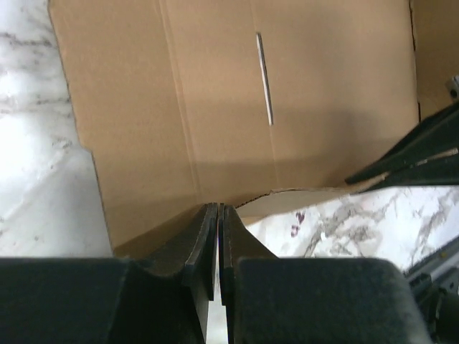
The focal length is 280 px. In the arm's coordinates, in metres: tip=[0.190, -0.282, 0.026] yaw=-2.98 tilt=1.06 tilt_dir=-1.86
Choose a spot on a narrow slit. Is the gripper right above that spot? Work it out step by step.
Narrow slit: at (259, 35)
Spot straight below the gripper: (219, 211)
Error right in the picture ≈ 0.039 m
Error up in the picture ≈ 0.112 m
Picture right, in the arm's axes = (cos(yaw), sin(yaw)) = (cos(-2.98), sin(-2.98)) = (-0.987, -0.161)
Picture up, in the arm's axes = (-sin(yaw), cos(yaw)) = (0.161, -0.987)
Move = error right * picture right + error up * picture up = 0.039 * (-0.987, -0.161) + 0.112 * (0.161, -0.987) = (-0.020, -0.117) m
Target = tip + move = (0.190, -0.282) + (-0.020, -0.117) = (0.170, -0.399) m
Length of the move = sqrt((-0.020)^2 + (-0.117)^2) = 0.119 m
Lined up (within 0.02 m)? 0.119 >= 0.02, so no
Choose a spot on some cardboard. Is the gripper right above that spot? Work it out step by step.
Cardboard: at (165, 74)
Spot straight below the gripper: (219, 211)
Error right in the picture ≈ -0.026 m
Error up in the picture ≈ 0.071 m
Picture right, in the arm's axes = (cos(yaw), sin(yaw)) = (cos(-2.98), sin(-2.98)) = (-0.987, -0.161)
Picture up, in the arm's axes = (-sin(yaw), cos(yaw)) = (0.161, -0.987)
Move = error right * picture right + error up * picture up = -0.026 * (-0.987, -0.161) + 0.071 * (0.161, -0.987) = (0.037, -0.066) m
Target = tip + move = (0.190, -0.282) + (0.037, -0.066) = (0.227, -0.348) m
Length of the move = sqrt(0.037^2 + (-0.066)^2) = 0.076 m
Lined up (within 0.02 m)? 0.076 >= 0.02, so no
